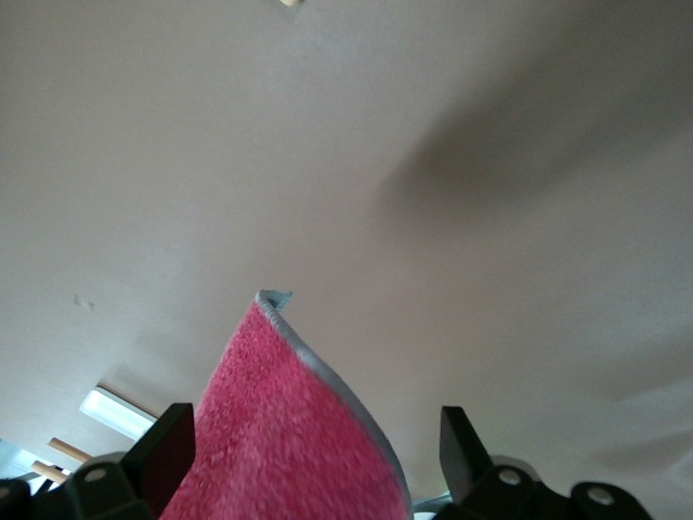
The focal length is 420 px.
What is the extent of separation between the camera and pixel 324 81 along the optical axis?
342mm

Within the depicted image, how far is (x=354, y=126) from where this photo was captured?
1.177ft

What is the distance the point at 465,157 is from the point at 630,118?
12.2cm

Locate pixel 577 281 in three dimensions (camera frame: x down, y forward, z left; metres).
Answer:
(0.019, 0.400, -0.219)

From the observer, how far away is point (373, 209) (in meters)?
0.403

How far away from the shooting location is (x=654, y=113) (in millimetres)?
304

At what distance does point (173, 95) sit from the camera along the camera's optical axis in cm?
37.7

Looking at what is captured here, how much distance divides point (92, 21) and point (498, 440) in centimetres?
65.5

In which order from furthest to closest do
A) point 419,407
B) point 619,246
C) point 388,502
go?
point 419,407, point 619,246, point 388,502

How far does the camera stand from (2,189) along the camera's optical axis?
49.2 cm

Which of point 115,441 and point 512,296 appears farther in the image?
point 115,441

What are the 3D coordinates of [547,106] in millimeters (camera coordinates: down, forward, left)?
(-118, 317, -151)

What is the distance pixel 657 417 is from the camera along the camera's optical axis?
48.3 centimetres

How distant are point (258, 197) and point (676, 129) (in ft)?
1.165

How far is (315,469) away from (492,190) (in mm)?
287

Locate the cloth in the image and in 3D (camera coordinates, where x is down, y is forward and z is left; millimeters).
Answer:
[271, 432], at (69, 168, 31)

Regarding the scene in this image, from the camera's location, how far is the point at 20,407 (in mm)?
853

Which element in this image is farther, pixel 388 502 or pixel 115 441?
pixel 115 441
